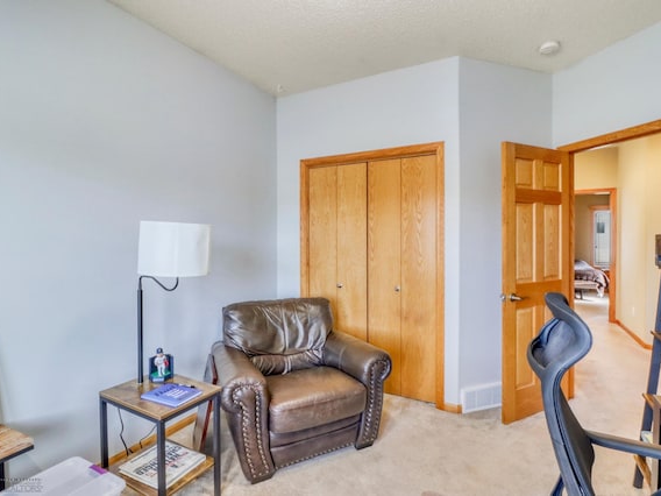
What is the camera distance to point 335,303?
3.23 metres

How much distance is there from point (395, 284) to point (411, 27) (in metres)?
1.85

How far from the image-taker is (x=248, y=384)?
185 centimetres

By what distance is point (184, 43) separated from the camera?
8.25ft

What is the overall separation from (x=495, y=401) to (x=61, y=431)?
2.78 m

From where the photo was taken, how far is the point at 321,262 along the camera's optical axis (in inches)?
129

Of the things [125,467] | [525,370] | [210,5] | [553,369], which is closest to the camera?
[553,369]

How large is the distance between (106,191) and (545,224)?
2977mm

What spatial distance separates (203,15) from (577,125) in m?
2.77

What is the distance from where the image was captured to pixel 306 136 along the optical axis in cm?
330

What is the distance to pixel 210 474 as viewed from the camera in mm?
2009

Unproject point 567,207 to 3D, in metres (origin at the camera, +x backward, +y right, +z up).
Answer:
(-2.76, 1.89, 0.32)

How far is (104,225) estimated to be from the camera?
2.07 metres

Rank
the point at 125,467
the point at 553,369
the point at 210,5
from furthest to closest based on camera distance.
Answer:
the point at 210,5 > the point at 125,467 > the point at 553,369

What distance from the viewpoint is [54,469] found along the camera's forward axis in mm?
1582

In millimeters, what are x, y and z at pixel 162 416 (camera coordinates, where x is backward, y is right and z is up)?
(-1565, -719, -722)

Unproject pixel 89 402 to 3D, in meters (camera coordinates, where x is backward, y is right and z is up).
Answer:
(-1.99, -1.30, -0.83)

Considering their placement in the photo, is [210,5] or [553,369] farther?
[210,5]

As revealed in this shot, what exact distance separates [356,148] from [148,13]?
5.50 feet

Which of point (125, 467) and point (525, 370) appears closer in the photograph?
point (125, 467)

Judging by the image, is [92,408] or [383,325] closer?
[92,408]

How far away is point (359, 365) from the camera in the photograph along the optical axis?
2228 mm

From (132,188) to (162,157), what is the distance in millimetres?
303
